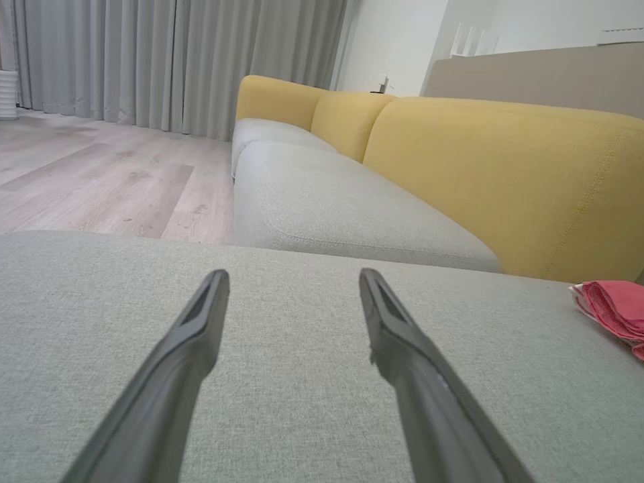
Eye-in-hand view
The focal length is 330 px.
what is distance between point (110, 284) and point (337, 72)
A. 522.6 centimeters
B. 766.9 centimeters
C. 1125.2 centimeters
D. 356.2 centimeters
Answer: D
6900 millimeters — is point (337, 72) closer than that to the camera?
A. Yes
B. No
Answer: A
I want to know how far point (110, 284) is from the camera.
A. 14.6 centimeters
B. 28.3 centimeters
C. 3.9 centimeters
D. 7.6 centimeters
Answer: B
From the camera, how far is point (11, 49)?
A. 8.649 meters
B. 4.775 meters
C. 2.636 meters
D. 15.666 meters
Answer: C
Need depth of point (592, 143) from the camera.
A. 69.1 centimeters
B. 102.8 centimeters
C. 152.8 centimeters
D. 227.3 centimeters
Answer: A
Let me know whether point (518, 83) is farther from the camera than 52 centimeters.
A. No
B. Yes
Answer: B
